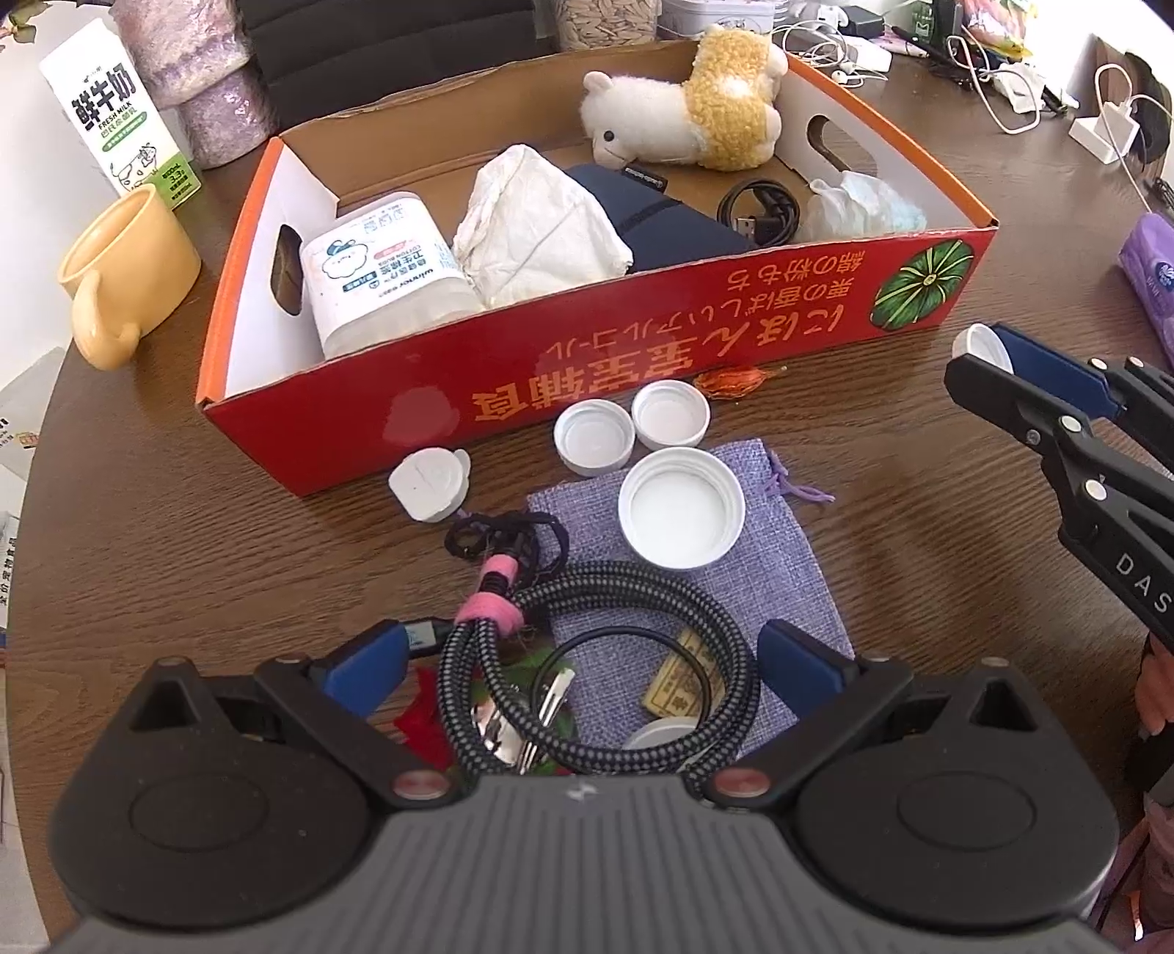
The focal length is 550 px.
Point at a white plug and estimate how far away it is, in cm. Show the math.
Pixel: (430, 485)
Edge pixels: (401, 505), (469, 456)
Span in the image = √((469 − 401)² + (505 − 456)²) = 84 px
Real span ≈ 3.1 cm
Distance = focal length × real span / span in the image = 550 × 3.1 / 84 = 20.3 cm
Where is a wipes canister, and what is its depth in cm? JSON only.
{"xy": [382, 272], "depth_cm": 19.7}
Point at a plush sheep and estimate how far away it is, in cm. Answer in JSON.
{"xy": [690, 111], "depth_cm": 25.2}
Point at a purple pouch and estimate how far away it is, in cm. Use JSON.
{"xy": [778, 580], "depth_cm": 17.9}
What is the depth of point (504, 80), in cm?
26.5
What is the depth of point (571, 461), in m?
0.199
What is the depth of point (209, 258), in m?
0.309
